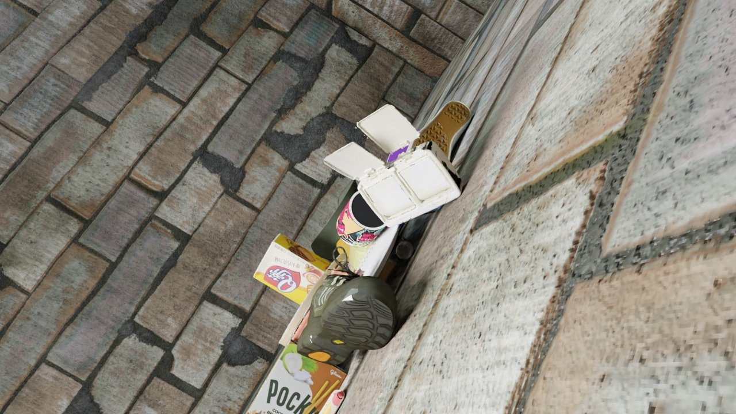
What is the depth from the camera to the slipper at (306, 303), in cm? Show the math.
Opposite edges: (344, 255), (281, 345)
Actual size across the view ≈ 22.8 cm
Size in pixels = √((344 − 281)² + (345 − 255)²) = 110 px
Focal length ≈ 530 px
Distance from the camera = focal length × actual size ÷ size in pixels = 530 × 22.8 ÷ 110 = 109.9 cm
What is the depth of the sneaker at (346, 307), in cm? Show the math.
Opposite edges: (368, 275), (334, 365)
Actual size across the view ≈ 13.5 cm
Size in pixels = √((368 − 334)² + (365 − 275)²) = 96 px
Distance from the camera = focal length × actual size ÷ size in pixels = 530 × 13.5 ÷ 96 = 74.5 cm
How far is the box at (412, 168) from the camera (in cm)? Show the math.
Opposite edges: (325, 164), (453, 165)
Actual size across the view ≈ 19.0 cm
Size in pixels = √((453 − 325)² + (165 − 164)²) = 128 px
Distance from the camera = focal length × actual size ÷ size in pixels = 530 × 19.0 ÷ 128 = 78.7 cm
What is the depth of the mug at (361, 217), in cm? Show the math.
Opposite edges: (345, 205), (373, 240)
Actual size across the view ≈ 8.6 cm
Size in pixels = √((373 − 345)² + (240 − 205)²) = 45 px
Distance from the camera = focal length × actual size ÷ size in pixels = 530 × 8.6 ÷ 45 = 101.3 cm
